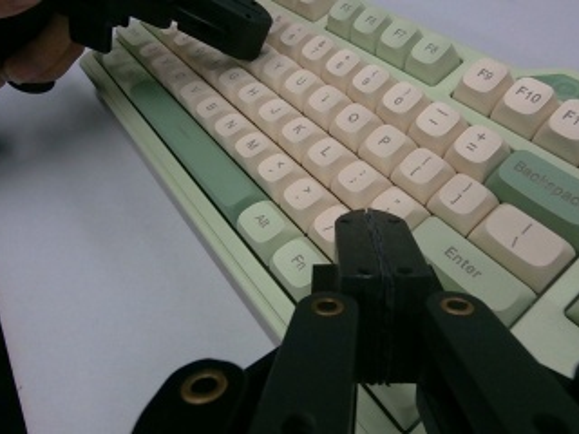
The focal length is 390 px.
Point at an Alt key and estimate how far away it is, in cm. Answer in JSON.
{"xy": [261, 225], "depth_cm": 14.6}
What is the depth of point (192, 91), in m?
0.199
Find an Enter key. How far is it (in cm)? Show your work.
Location: (465, 263)
Edges: (414, 231), (521, 313)
Apparent span = √((521 - 414)² + (313 - 231)²) = 135 px
True span ≈ 4.0 cm
Distance from the camera = focal length · true span / apparent span = 390 · 4.0 / 135 = 11.6 cm
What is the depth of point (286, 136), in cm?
16.7
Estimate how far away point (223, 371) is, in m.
0.056
